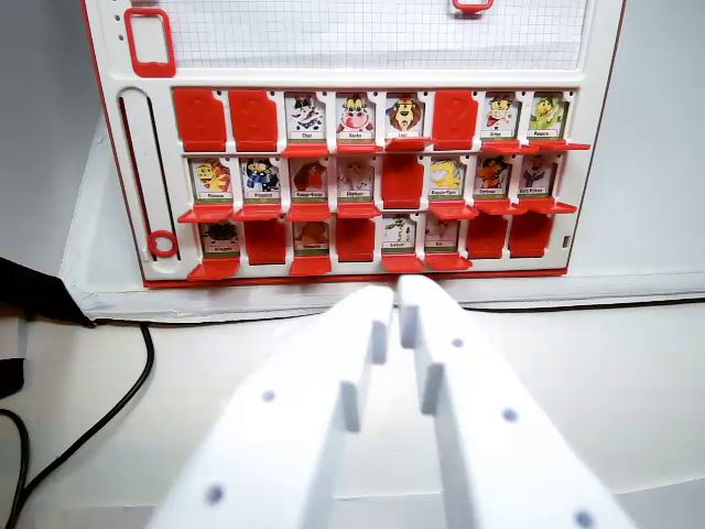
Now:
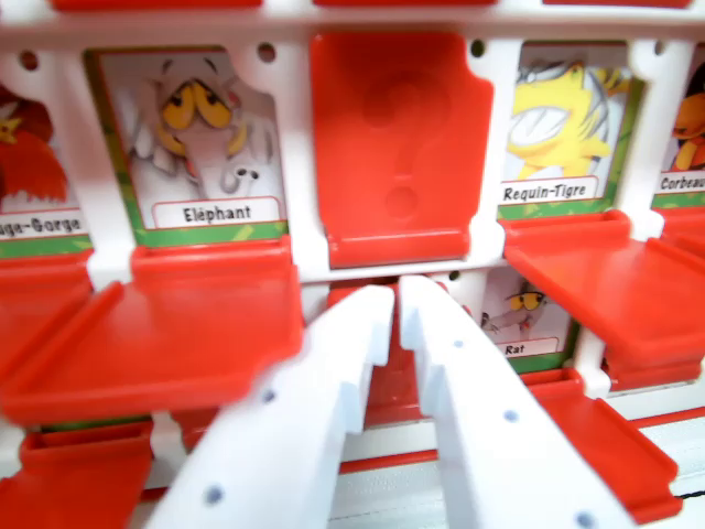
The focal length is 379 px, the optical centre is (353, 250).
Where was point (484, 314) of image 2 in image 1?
[427, 229]
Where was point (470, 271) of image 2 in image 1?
[421, 212]
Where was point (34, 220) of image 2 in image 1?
[312, 193]
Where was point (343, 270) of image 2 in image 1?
[386, 209]
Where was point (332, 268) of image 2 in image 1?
[383, 209]
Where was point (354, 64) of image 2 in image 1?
[392, 161]
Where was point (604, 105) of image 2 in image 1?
[457, 169]
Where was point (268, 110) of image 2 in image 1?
[371, 170]
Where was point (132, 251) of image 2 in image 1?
[337, 201]
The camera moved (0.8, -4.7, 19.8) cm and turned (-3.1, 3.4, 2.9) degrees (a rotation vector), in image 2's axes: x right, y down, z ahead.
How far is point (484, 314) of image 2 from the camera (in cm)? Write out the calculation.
Match in image 1: (427, 229)
Lens distortion: small
Without the rotation = (427, 229) rotated by (3.1, -3.4, -2.9) degrees = (403, 206)
Parallax in y = 206 - 314 = -108 px
Pixels from centre = 206 - 250 = -44 px
Depth = (focal length * move down - pixels from centre * move ahead) / parallax = (379 * (-4.7) - (-44) * 19.8) / (-108) = (-1781.3 - (-871.2)) / (-108) = -910.1 / (-108) = 8.4 cm
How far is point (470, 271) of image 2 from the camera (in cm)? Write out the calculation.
Match in image 1: (421, 212)
Lens distortion: small
Without the rotation = (421, 212) rotated by (3.1, -3.4, -2.9) degrees = (396, 189)
Parallax in y = 189 - 271 = -82 px
Pixels from centre = 189 - 250 = -61 px
Depth = (focal length * move down - pixels from centre * move ahead) / parallax = (379 * (-4.7) - (-61) * 19.8) / (-82) = (-1781.3 - (-1207.8)) / (-82) = -573.5 / (-82) = 7.0 cm
